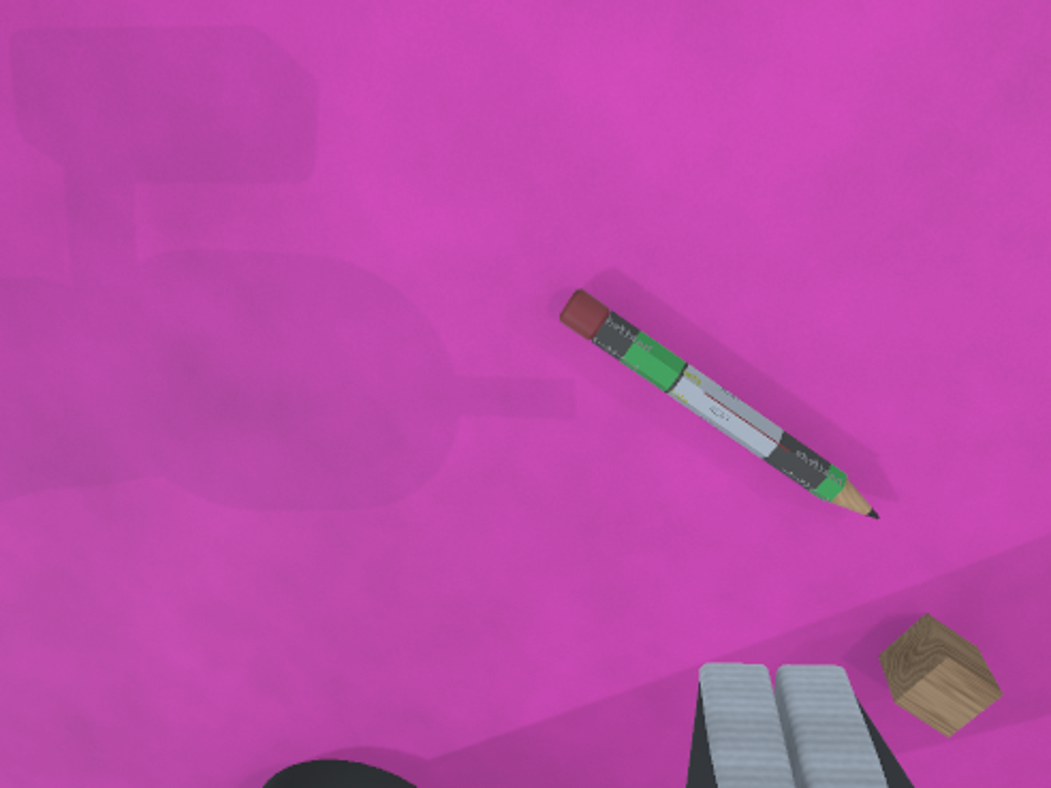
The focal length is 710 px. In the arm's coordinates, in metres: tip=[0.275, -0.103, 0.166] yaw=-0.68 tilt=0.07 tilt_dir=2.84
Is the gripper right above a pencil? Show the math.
Pencil: pixel (710, 402)
Where the gripper would land: (733, 388)
Offset right in the image: about -0.007 m
Offset up in the image: about -0.001 m
Image right, in the arm's axes = (cos(yaw), sin(yaw)) = (cos(-0.68), sin(-0.68)) = (0.778, -0.629)
Image up, in the arm's axes = (-sin(yaw), cos(yaw)) = (0.629, 0.778)
Move = offset right * image right + offset up * image up = -0.007 * (0.778, -0.629) + (-0.001) * (0.629, 0.778) = (-0.006, 0.004) m
Goal = tip + move = (0.275, -0.103) + (-0.006, 0.004) = (0.269, -0.099) m
Length of the move = sqrt((-0.006)^2 + 0.004^2) = 0.007 m
Lined up (within 0.02 m)? 0.007 < 0.02, so yes
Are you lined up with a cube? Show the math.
Cube: pixel (938, 675)
Where the gripper would land: (733, 388)
Offset right in the image: about 0.064 m
Offset up in the image: about -0.079 m
Image right, in the arm's axes = (cos(yaw), sin(yaw)) = (cos(-0.68), sin(-0.68)) = (0.778, -0.629)
Image up, in the arm's axes = (-sin(yaw), cos(yaw)) = (0.629, 0.778)
Move = offset right * image right + offset up * image up = 0.064 * (0.778, -0.629) + (-0.079) * (0.629, 0.778) = (0.000, -0.102) m
Goal = tip + move = (0.275, -0.103) + (0.000, -0.102) = (0.275, -0.205) m
Length of the move = sqrt(0.000^2 + (-0.102)^2) = 0.102 m
Lined up (within 0.02 m)? 0.102 >= 0.02, so no
